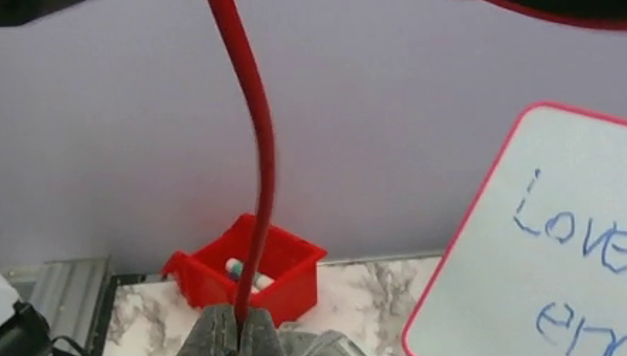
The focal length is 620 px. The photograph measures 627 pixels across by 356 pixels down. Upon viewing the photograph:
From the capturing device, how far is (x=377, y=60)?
0.76 metres

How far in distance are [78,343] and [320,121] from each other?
1.312 feet

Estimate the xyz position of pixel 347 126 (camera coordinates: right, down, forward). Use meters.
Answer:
(0.041, -0.062, 0.792)

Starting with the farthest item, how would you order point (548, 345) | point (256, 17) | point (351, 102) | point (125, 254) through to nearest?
point (125, 254), point (351, 102), point (256, 17), point (548, 345)

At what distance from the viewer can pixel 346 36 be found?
73.9 centimetres

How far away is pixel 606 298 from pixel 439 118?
0.32 meters

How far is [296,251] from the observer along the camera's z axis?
737mm

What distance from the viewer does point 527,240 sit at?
0.61 m

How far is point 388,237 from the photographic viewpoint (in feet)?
2.88

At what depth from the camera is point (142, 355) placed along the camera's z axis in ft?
2.22

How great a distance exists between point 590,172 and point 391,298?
0.899ft

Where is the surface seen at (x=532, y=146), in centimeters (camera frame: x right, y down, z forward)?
(22.1, -3.0, 64.8)

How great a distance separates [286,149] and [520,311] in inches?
13.71

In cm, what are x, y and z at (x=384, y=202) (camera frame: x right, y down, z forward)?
(9.4, 3.4, 85.0)

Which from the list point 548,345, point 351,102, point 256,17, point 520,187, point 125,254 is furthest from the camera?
point 125,254

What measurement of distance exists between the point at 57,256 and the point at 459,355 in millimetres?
552

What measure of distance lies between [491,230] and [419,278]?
17.6 cm

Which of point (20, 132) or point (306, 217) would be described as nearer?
point (20, 132)

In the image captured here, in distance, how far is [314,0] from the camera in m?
0.72

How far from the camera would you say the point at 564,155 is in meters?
0.63

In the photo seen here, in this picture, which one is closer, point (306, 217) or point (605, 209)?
point (605, 209)

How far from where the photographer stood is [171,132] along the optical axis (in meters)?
0.76

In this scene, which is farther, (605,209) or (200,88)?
(200,88)
